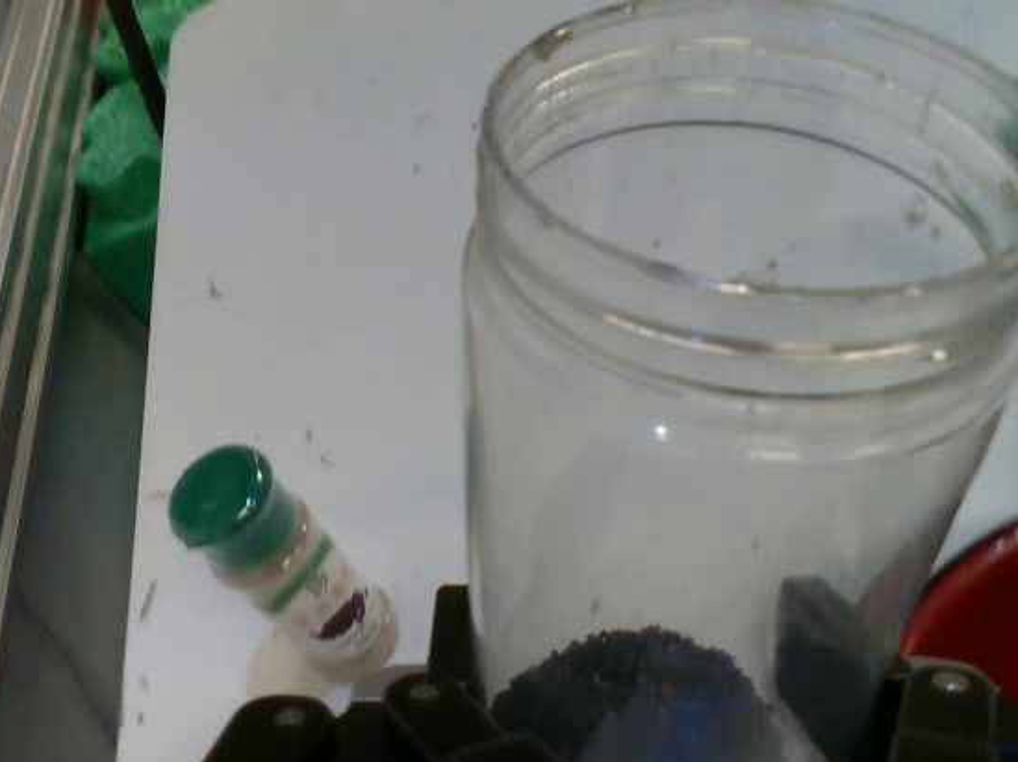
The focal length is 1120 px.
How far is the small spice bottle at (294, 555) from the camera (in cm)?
36.2
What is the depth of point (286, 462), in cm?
49.6
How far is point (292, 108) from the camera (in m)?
0.664
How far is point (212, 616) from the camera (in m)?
0.461
